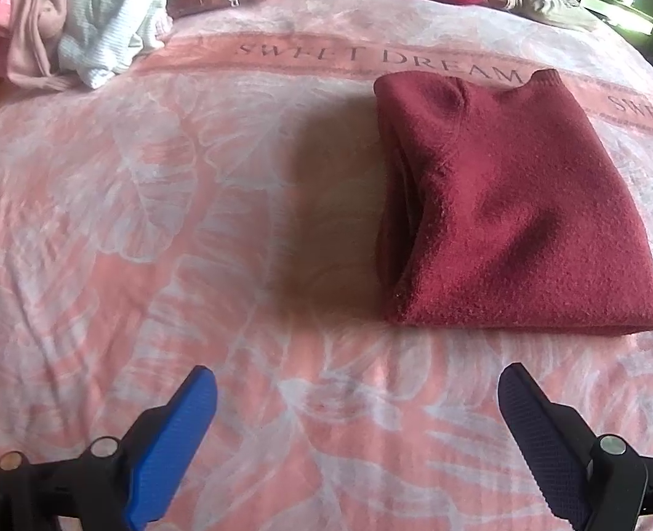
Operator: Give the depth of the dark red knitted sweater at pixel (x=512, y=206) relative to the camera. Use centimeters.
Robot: Around 23.1 centimetres.
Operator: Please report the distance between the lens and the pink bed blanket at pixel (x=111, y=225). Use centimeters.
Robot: Around 30.4 centimetres.
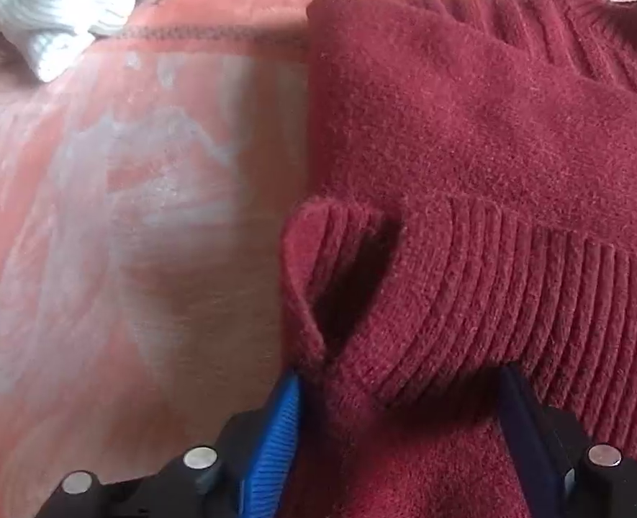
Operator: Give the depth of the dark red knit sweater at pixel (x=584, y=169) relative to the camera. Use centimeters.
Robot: Around 14.7 centimetres.
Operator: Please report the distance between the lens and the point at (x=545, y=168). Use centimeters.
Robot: Around 14.7 centimetres.
